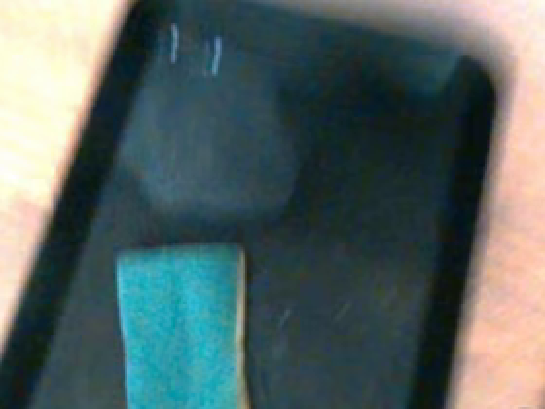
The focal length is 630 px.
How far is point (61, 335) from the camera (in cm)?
30.7
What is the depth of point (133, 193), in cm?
32.8
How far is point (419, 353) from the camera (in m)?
0.309
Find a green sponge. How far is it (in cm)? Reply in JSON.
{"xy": [181, 353], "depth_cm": 28.0}
